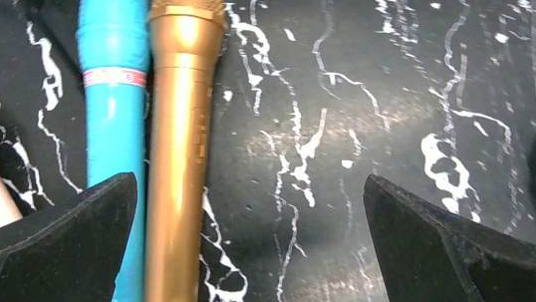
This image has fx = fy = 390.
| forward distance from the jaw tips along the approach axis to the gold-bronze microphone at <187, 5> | 12.3 cm. |
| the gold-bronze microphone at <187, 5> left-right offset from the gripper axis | 3.7 cm left. |
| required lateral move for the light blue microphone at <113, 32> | Left. |
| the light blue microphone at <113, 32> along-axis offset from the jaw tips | 11.4 cm. |
